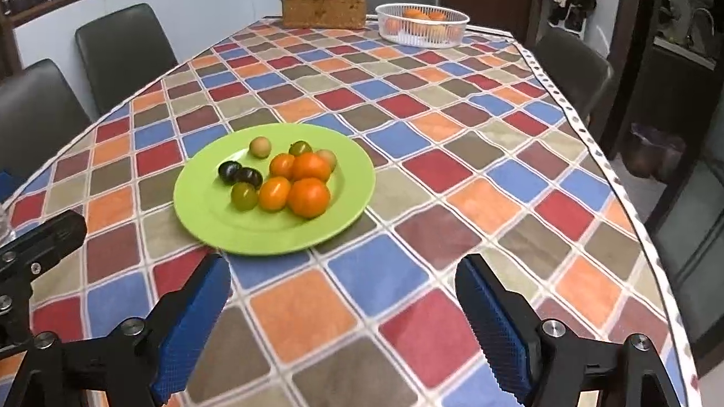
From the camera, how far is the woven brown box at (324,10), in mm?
It's 948 mm away.

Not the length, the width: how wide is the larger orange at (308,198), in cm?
Approximately 3.8 cm.

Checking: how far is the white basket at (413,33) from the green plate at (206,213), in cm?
My estimate is 67.2 cm.

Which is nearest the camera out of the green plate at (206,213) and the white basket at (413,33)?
That's the green plate.

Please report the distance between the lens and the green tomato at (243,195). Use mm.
Approximately 331 mm.

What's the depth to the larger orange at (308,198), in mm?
Estimated at 318 mm.

